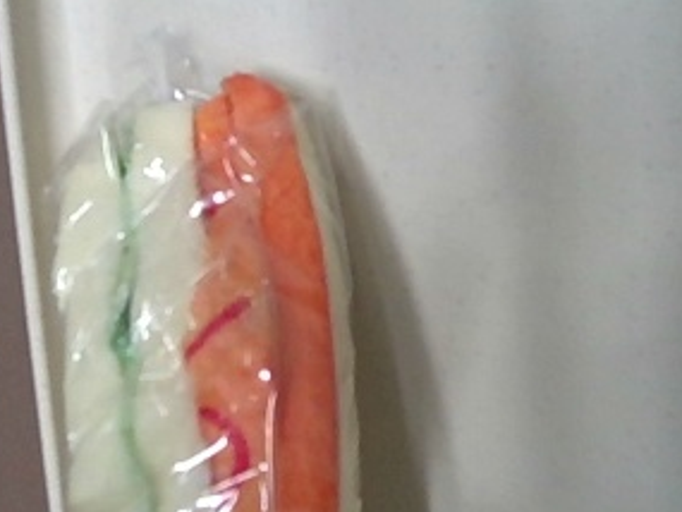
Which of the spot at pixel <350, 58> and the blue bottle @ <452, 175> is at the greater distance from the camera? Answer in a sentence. I can't spot any blue bottle.
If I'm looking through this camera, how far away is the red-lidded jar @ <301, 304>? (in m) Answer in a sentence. I can't tell, because I don't see any red-lidded jar.
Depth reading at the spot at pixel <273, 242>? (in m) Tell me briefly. Somewhere near 0.148 m.
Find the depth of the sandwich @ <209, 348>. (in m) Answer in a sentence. It's 0.138 m away.
